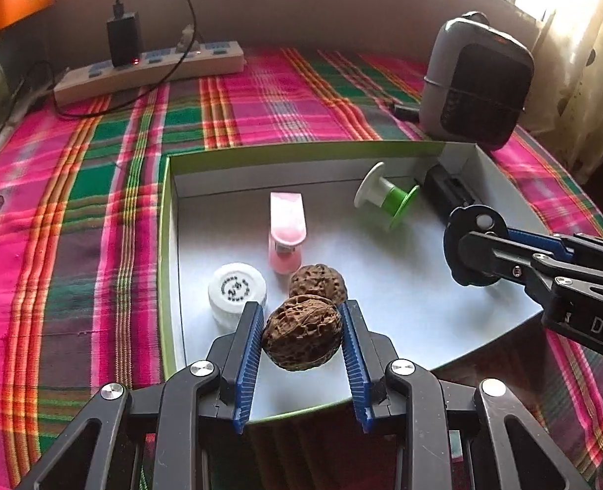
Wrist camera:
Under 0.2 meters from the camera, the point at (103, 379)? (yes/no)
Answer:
yes
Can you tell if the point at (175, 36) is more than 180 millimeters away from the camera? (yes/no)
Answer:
yes
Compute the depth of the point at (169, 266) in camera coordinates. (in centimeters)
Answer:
around 13 centimeters
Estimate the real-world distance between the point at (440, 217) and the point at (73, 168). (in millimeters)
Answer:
around 297 millimeters
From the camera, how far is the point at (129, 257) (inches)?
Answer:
around 6 inches
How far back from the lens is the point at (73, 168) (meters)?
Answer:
around 0.20 meters
